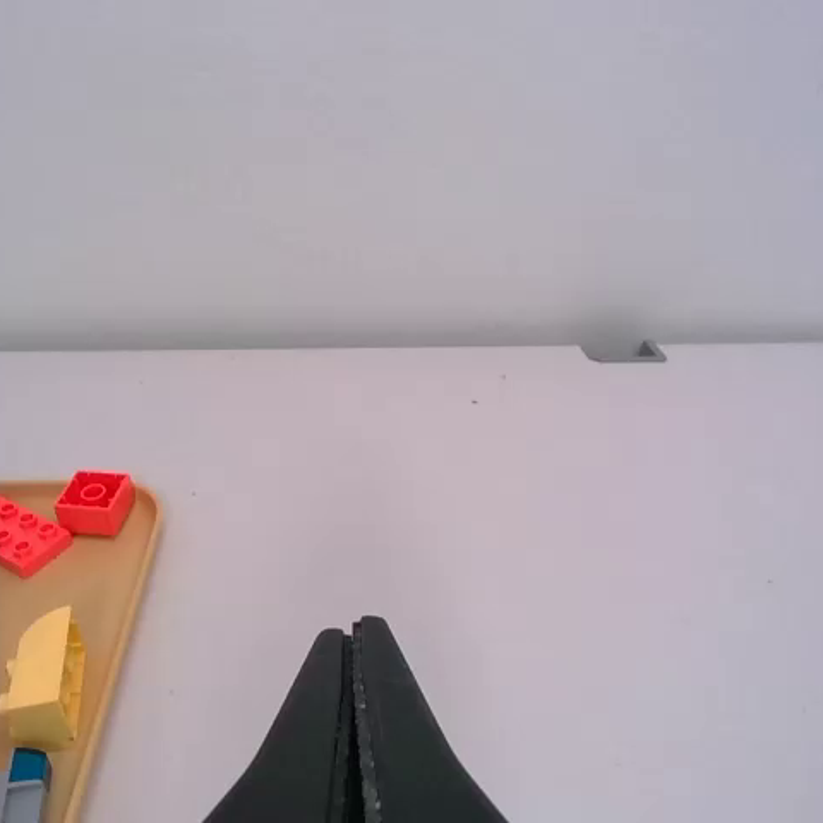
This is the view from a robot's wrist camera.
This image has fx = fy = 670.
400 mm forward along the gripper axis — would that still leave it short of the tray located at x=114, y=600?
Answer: no
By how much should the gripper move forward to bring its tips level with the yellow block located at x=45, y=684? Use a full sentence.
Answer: Depth-wise, along the approach, the yellow block located at x=45, y=684 lies in front of the fingers by 118 mm.
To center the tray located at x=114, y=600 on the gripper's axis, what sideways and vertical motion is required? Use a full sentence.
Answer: In the gripper frame, pointing the fingers straight at the tray located at x=114, y=600 calls for a shift of 117 mm to the left and 155 mm down.
